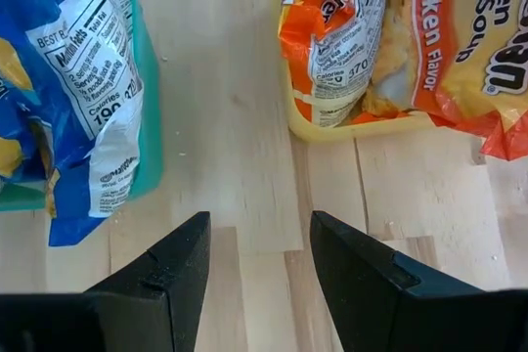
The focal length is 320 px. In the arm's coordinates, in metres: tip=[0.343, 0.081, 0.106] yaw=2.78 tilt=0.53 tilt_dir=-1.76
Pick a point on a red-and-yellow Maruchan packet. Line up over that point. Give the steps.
Red-and-yellow Maruchan packet: pixel (472, 73)
Going straight down, the gripper lands at: (270, 230)
Error right in the image ≈ 0.082 m
Error up in the image ≈ 0.061 m
Image right, in the arm's axes = (cos(yaw), sin(yaw)) = (cos(2.78), sin(2.78)) = (-0.935, 0.354)
Image up, in the arm's axes = (-sin(yaw), cos(yaw)) = (-0.354, -0.935)
Move = error right · image right + error up · image up = 0.082 · (-0.935, 0.354) + 0.061 · (-0.354, -0.935) = (-0.098, -0.028) m
Target = tip + move = (0.343, 0.081) + (-0.098, -0.028) = (0.245, 0.053) m
Length of the move = √((-0.098)² + (-0.028)²) = 0.102 m
Lined up already (within 0.02 m)? 0.102 ≥ 0.02, so no
